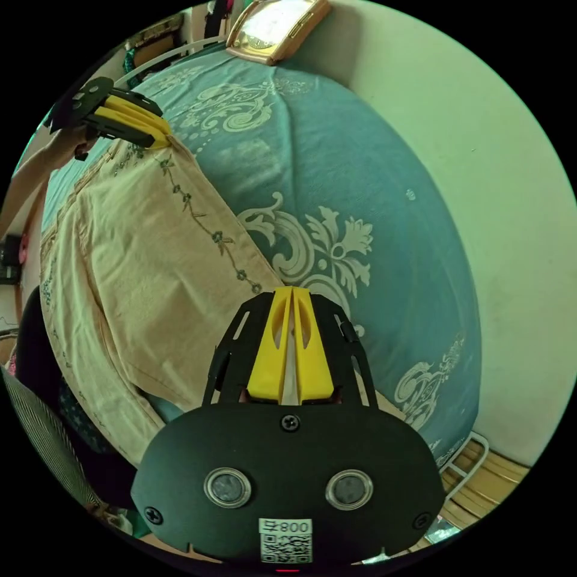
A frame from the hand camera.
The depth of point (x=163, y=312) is 17 centimeters.
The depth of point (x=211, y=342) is 19 centimeters.
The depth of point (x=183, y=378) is 18 centimeters.
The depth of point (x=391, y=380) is 24 centimeters.
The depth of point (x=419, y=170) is 23 centimeters.
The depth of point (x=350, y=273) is 22 centimeters.
